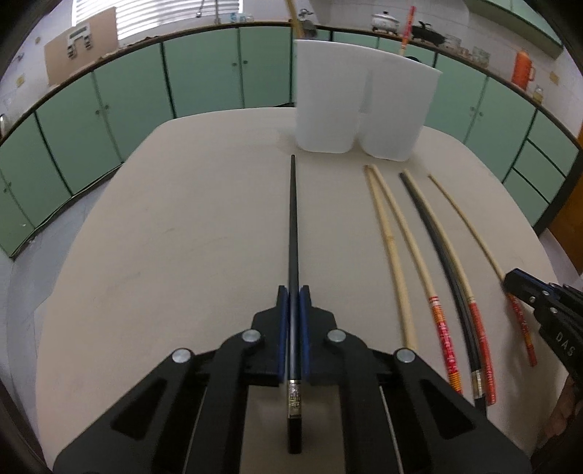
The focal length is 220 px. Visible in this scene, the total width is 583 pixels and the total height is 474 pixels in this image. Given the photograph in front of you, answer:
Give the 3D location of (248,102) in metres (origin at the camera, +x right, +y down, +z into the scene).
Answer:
(-0.326, -0.999, 1.392)

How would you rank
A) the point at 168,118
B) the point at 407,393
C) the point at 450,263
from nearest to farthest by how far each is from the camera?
the point at 407,393
the point at 450,263
the point at 168,118

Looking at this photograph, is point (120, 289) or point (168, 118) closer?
point (120, 289)

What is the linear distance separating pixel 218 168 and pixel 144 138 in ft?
4.494

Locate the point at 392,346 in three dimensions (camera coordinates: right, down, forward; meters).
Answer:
(0.057, 0.061, 0.108)

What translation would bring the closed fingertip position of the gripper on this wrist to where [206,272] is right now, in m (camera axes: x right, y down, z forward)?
(-0.056, -0.013, 0.006)

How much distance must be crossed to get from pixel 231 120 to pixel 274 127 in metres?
0.075

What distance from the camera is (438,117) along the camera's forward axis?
1.124m

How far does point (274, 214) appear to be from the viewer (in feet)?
0.560

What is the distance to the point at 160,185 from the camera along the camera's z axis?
0.643 ft

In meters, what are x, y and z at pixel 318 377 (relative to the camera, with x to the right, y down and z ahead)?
(0.008, 0.043, 0.060)

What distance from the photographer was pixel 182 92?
1053 mm

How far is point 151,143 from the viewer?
26.1 cm

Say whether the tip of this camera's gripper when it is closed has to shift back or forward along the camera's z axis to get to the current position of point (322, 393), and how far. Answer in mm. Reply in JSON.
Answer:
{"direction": "back", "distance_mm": 37}

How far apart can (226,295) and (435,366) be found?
0.135 m

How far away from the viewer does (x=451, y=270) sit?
13.9 cm

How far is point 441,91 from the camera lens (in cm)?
98.9

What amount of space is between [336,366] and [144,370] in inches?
4.34

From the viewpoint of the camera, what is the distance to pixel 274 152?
0.230 meters

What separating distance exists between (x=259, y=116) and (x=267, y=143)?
9.6 cm

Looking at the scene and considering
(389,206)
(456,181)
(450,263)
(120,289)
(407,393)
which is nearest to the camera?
(407,393)

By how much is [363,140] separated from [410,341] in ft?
0.690

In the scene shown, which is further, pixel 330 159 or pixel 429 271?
pixel 330 159

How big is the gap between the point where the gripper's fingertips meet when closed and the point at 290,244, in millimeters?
36

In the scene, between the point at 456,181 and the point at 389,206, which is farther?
the point at 456,181

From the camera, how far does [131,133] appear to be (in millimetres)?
1008

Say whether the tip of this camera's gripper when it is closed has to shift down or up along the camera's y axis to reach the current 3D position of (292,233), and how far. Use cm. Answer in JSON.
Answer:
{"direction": "up", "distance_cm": 3.9}
